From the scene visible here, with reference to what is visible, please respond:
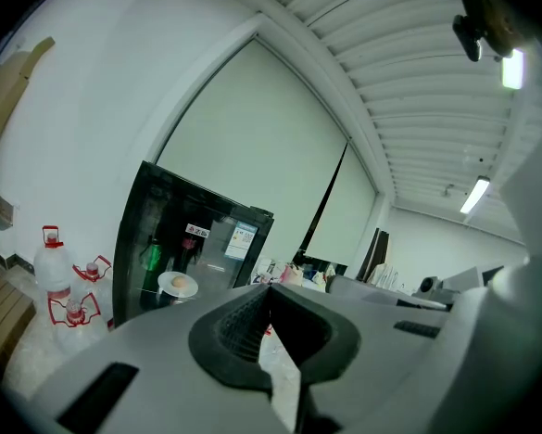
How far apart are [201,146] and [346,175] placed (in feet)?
6.164

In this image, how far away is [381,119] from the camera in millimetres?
1376

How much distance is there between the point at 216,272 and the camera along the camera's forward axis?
1.244ft

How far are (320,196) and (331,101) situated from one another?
115.1 centimetres

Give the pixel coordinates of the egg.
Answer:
[178,282]

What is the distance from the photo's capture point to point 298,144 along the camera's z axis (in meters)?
1.271

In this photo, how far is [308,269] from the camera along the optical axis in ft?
7.143

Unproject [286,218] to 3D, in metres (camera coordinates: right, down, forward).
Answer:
(0.159, 0.014, 1.406)

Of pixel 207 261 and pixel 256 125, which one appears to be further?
pixel 256 125

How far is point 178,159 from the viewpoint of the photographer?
30.25 inches

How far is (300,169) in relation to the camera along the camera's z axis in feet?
4.456

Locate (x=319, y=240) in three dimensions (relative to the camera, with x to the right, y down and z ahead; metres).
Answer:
(0.642, 0.316, 1.799)

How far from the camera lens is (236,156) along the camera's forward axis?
0.982 m

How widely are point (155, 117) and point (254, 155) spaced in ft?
2.375

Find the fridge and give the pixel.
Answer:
(192, 248)

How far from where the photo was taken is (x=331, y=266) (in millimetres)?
2237

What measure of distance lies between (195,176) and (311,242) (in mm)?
1468

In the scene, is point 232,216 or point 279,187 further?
point 279,187
